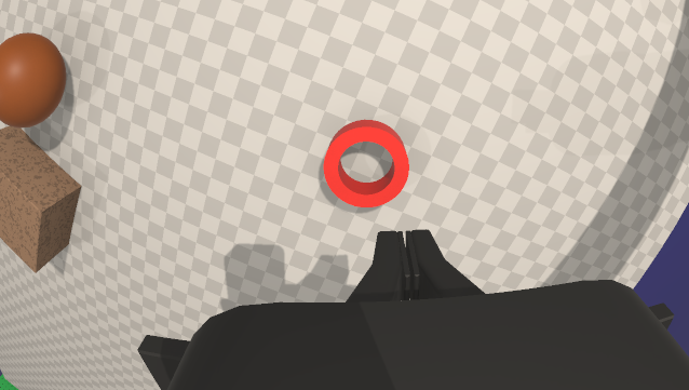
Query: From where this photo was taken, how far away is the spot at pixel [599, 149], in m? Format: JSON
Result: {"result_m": 0.209}
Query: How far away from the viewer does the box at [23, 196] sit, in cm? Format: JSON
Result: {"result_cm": 19.7}
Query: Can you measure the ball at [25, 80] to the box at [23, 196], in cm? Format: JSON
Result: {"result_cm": 8.8}
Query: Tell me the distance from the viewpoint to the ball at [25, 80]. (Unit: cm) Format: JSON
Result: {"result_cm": 16.1}
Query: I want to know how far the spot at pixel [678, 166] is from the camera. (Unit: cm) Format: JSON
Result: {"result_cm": 20.7}
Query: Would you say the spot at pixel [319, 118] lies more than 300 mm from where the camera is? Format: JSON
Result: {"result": false}
